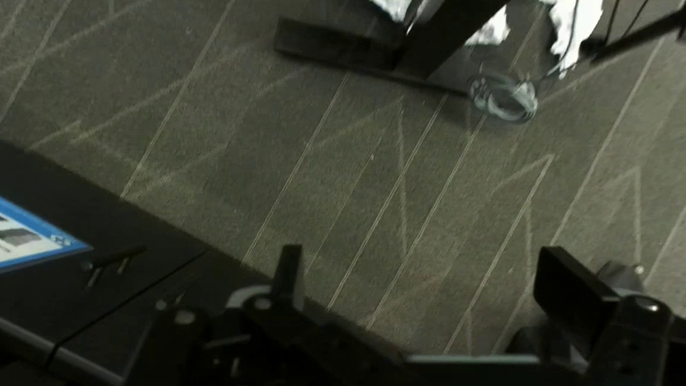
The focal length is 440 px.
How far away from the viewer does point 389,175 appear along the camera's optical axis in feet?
3.440

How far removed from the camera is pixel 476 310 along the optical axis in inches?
42.44

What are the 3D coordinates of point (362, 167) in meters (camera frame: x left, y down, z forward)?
(-0.046, -0.062, 1.040)

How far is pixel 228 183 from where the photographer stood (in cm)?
100.6

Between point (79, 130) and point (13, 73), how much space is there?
184 mm

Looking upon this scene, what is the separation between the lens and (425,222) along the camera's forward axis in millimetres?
1061

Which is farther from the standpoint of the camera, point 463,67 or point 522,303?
point 522,303

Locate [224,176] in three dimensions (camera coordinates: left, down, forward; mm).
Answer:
(276, -38, 1004)

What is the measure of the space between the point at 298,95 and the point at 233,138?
18.1 cm

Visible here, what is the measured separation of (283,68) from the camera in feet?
3.325

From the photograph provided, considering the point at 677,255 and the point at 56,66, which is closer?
the point at 56,66

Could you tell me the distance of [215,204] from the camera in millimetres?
1004

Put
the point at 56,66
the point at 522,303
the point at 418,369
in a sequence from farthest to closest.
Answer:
the point at 522,303
the point at 56,66
the point at 418,369

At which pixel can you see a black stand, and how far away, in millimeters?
(337,45), 975 millimeters

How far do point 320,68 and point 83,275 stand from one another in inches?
28.11

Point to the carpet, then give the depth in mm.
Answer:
[373, 180], 1044 mm

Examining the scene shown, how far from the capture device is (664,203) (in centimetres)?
113.7

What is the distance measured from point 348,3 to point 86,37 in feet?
1.947

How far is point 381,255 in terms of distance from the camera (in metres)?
1.049
